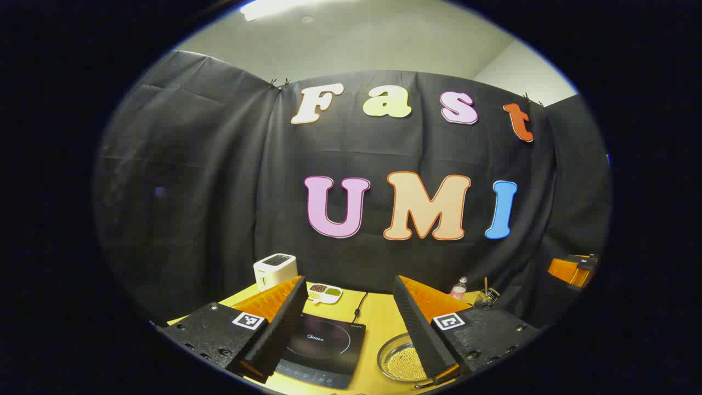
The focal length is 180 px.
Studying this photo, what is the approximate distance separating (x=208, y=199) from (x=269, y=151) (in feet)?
1.481

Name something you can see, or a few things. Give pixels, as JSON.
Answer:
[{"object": "induction cooktop", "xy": [323, 348]}]

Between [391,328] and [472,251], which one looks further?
[472,251]

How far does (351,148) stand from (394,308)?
0.819 metres

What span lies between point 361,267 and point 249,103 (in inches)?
47.46

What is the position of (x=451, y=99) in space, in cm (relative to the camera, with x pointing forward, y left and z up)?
(60.5, -48.7, 57.5)

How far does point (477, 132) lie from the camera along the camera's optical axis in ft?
1.881

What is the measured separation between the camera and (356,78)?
744 mm

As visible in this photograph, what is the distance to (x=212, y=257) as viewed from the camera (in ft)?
2.039

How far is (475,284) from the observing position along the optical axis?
2.009 feet

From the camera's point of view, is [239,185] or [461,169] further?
[239,185]

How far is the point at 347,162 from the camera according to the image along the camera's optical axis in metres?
0.758

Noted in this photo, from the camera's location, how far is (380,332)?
45.1 centimetres

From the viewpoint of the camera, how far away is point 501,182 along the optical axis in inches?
21.46

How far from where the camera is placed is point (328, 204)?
784mm

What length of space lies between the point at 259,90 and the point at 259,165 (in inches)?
23.47

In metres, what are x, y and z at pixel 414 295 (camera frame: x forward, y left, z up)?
(0.106, -0.046, -0.077)

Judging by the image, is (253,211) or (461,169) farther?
(253,211)
